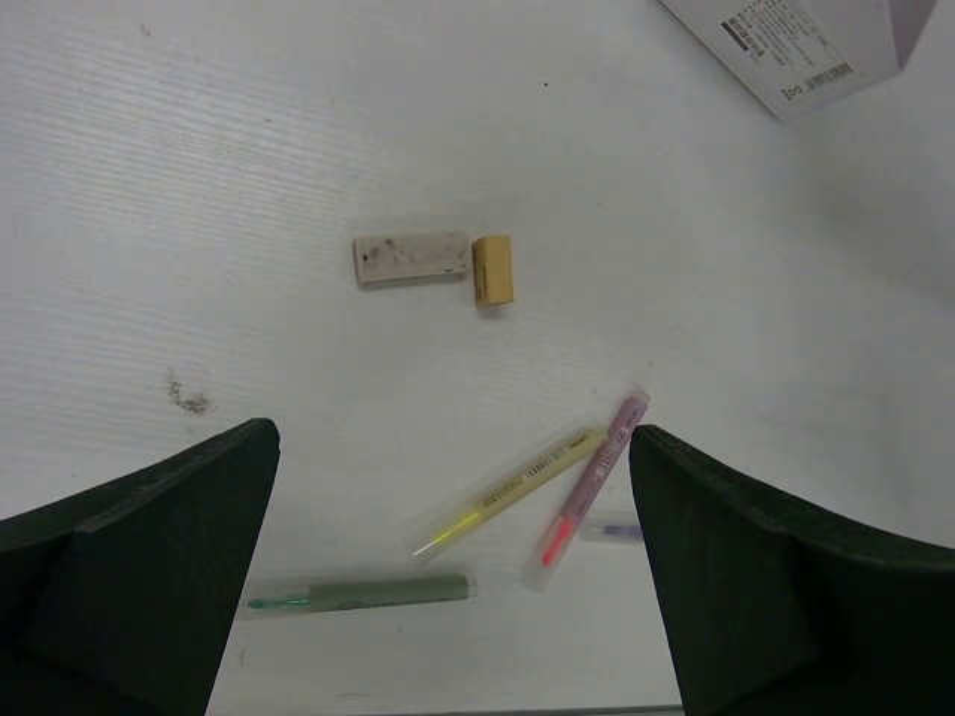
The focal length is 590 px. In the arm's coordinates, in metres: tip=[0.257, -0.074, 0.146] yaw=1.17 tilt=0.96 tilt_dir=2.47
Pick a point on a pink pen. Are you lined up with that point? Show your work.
Pink pen: at (555, 543)
Where the gripper would land, going straight down: (360, 409)
Gap right in the picture ≈ 0.102 m
Gap up in the picture ≈ -0.071 m
Picture right, in the arm's axes = (cos(yaw), sin(yaw)) = (cos(1.17), sin(1.17)) = (0.390, 0.921)
Picture up, in the arm's axes = (-sin(yaw), cos(yaw)) = (-0.921, 0.390)
Move = gap right × picture right + gap up × picture up = 0.102 × (0.390, 0.921) + (-0.071) × (-0.921, 0.390) = (0.105, 0.066) m
New position = tip + move = (0.257, -0.074) + (0.105, 0.066) = (0.362, -0.008) m
Distance to move = √(0.105² + 0.066²) = 0.124 m
Lined up (within 0.02 m)? 0.124 ≥ 0.02, so no
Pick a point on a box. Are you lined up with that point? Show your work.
Box: at (803, 55)
Where the gripper would land, going straight down: (360, 409)
Gap right in the picture ≈ 0.223 m
Gap up in the picture ≈ 0.187 m
Picture right, in the arm's axes = (cos(yaw), sin(yaw)) = (cos(1.17), sin(1.17)) = (0.390, 0.921)
Picture up, in the arm's axes = (-sin(yaw), cos(yaw)) = (-0.921, 0.390)
Move = gap right × picture right + gap up × picture up = 0.223 × (0.390, 0.921) + 0.187 × (-0.921, 0.390) = (-0.085, 0.278) m
New position = tip + move = (0.257, -0.074) + (-0.085, 0.278) = (0.172, 0.204) m
Distance to move = √((-0.085)² + 0.278²) = 0.291 m
Lined up (within 0.02 m)? 0.291 ≥ 0.02, so no
